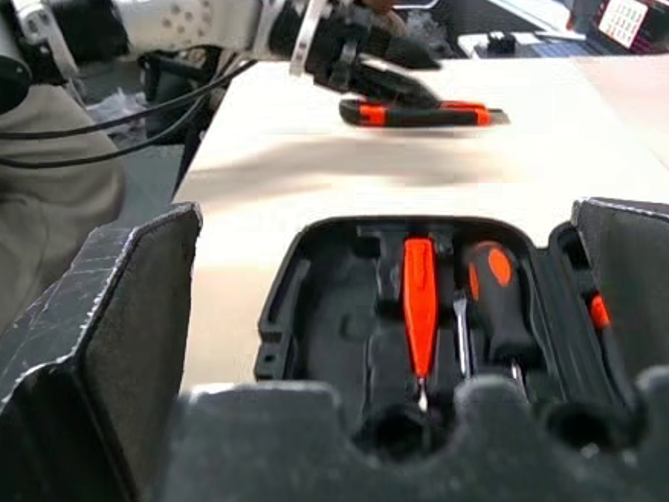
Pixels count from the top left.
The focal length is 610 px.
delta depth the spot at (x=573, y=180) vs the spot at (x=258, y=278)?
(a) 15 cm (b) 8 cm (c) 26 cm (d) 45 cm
b
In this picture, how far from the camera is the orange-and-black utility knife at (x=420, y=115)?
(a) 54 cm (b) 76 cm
a
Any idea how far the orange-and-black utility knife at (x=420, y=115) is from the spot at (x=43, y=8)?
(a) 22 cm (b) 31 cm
b
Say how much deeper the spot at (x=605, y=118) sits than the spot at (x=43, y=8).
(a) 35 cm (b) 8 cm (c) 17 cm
c
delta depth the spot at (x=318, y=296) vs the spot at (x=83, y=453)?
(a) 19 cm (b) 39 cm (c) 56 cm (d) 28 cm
d
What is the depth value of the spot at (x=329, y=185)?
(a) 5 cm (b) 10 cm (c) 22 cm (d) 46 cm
d
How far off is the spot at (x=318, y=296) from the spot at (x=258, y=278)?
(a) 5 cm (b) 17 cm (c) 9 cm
a
